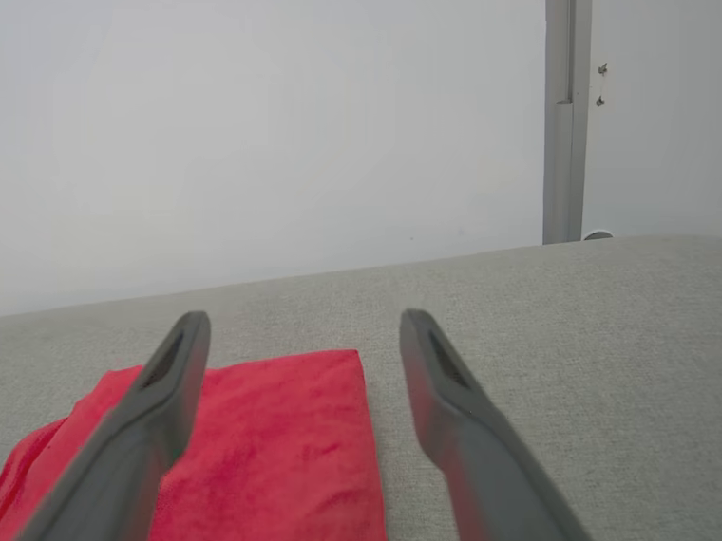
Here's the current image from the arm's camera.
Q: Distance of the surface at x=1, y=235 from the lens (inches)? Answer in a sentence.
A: The surface at x=1, y=235 has a depth from the camera of 26.1in.
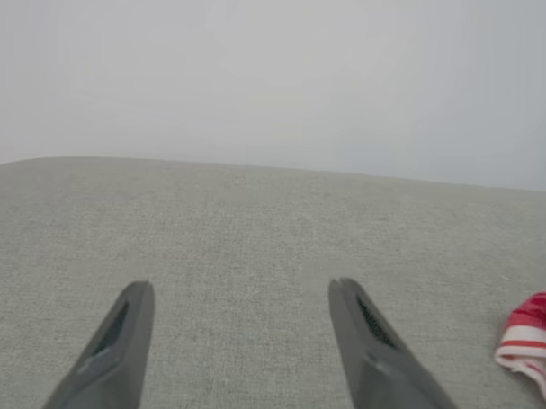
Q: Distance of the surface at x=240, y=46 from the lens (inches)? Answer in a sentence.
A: The surface at x=240, y=46 has a depth from the camera of 20.7in.
